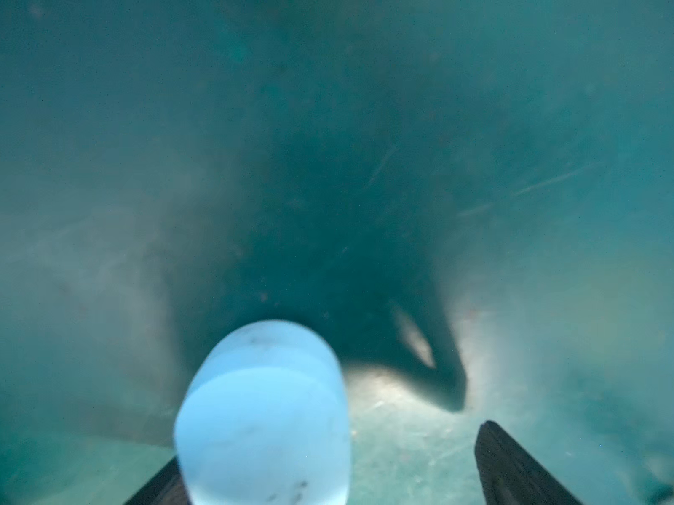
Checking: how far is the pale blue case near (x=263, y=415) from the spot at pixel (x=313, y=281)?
Measured in 3D, the distance from the pale blue case near (x=263, y=415) to the spot at pixel (x=313, y=281) is 0.033 metres.
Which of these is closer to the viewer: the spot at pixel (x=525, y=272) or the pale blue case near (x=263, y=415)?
Between the spot at pixel (x=525, y=272) and the pale blue case near (x=263, y=415), the one that comes first in depth is the pale blue case near (x=263, y=415).
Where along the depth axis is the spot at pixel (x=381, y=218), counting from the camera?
The distance from the camera to the spot at pixel (x=381, y=218) is 0.072 metres.
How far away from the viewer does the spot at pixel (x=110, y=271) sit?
From the lens, the spot at pixel (x=110, y=271) is about 0.071 metres away.
